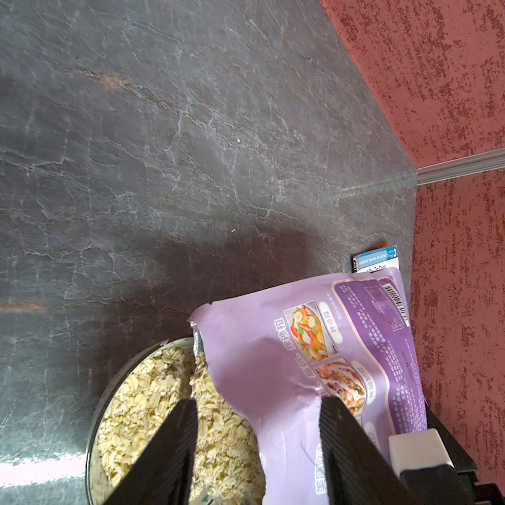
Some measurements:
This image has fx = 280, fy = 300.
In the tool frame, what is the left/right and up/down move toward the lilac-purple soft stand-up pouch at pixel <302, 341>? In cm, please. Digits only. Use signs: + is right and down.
[3.1, 5.8]
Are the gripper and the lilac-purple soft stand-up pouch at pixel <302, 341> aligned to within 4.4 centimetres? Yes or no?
No.
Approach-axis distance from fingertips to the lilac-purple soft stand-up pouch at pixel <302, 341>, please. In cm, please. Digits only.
9.2
